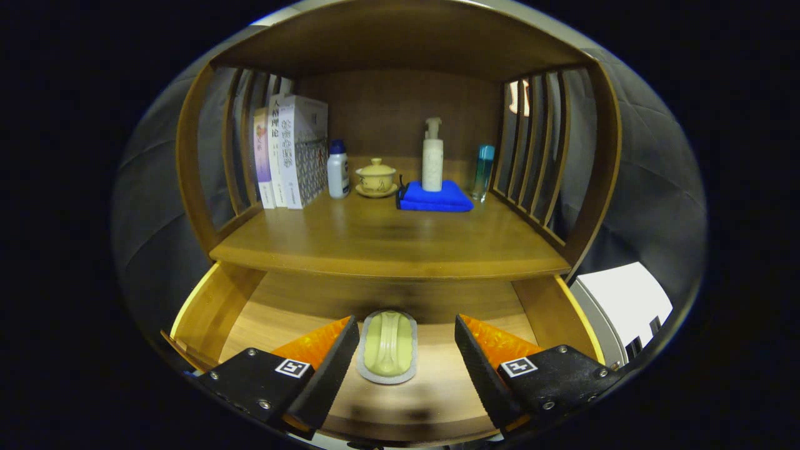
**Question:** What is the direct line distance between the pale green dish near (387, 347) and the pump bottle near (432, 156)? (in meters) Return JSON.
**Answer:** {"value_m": 0.386}

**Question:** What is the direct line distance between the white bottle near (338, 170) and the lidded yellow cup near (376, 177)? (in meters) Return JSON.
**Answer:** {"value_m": 0.077}

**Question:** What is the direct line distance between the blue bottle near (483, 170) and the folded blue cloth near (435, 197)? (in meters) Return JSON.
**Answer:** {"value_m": 0.135}

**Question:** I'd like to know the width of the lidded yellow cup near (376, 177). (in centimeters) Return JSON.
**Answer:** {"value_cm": 7.5}

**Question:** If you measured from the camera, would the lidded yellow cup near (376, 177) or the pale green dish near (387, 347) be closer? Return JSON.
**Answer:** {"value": "pale green dish"}

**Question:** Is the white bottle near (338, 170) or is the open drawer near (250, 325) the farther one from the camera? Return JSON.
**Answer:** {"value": "white bottle"}

